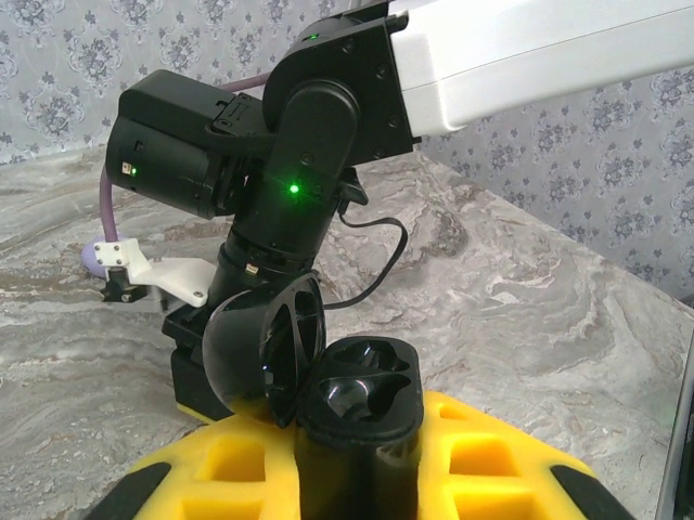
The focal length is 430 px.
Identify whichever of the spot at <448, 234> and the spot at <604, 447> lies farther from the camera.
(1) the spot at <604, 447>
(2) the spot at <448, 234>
2
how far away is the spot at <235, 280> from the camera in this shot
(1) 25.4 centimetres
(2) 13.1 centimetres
1
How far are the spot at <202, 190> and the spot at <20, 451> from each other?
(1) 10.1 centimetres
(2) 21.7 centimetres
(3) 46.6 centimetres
2
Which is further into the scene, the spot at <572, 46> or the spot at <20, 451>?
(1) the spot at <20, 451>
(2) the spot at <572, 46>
1
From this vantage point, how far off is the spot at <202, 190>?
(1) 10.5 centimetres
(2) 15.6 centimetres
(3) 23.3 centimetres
3
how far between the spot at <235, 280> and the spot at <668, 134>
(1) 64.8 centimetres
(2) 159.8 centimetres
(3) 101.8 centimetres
1
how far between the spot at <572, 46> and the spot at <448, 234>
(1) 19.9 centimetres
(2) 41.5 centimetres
2
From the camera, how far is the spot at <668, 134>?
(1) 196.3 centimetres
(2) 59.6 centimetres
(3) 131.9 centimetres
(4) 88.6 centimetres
2
